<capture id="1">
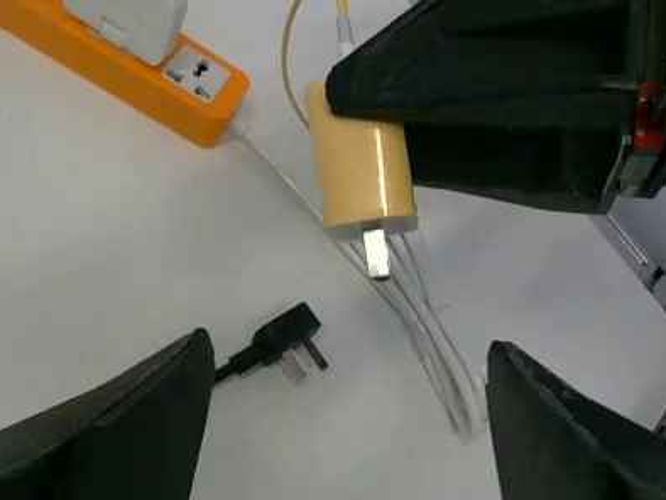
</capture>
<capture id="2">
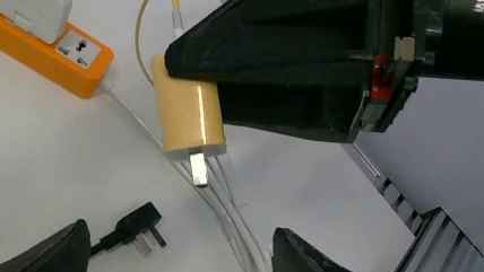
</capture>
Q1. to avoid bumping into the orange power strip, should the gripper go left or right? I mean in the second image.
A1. right

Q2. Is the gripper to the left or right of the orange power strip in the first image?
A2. right

